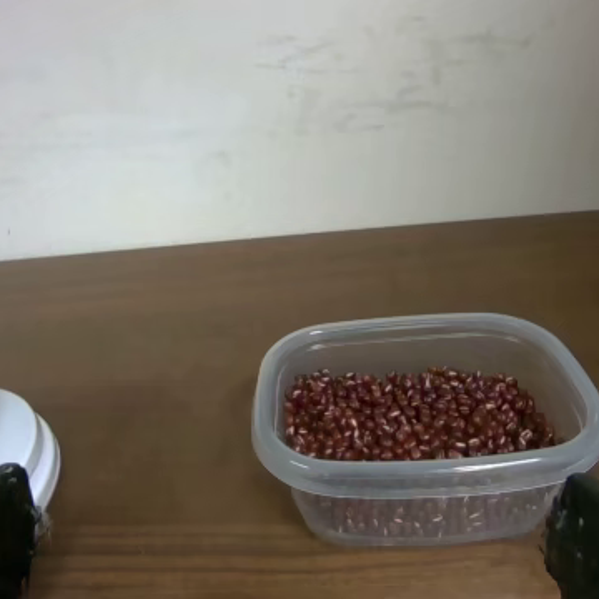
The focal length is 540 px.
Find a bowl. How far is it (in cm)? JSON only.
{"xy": [431, 501], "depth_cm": 23.5}
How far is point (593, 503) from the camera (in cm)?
8.3
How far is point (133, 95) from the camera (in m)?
0.55
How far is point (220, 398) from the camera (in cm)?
38.6
